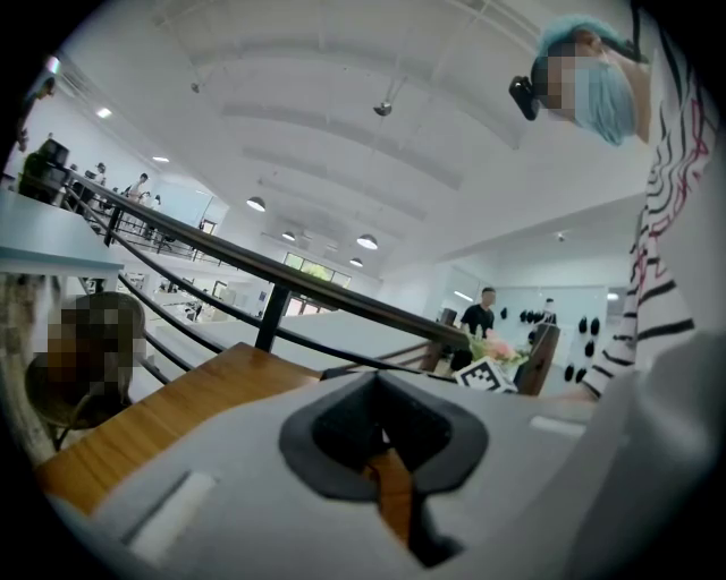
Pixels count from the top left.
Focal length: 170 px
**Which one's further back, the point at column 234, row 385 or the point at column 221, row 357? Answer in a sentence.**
As for the point at column 234, row 385 and the point at column 221, row 357, the farther away is the point at column 221, row 357.

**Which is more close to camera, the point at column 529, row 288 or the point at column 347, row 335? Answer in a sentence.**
Depth-wise, of the point at column 529, row 288 and the point at column 347, row 335, the nearer is the point at column 347, row 335.

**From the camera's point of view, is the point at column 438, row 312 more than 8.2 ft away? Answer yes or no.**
yes

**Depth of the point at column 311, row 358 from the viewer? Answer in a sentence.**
From where the picture was taken, the point at column 311, row 358 is about 6.9 ft away.

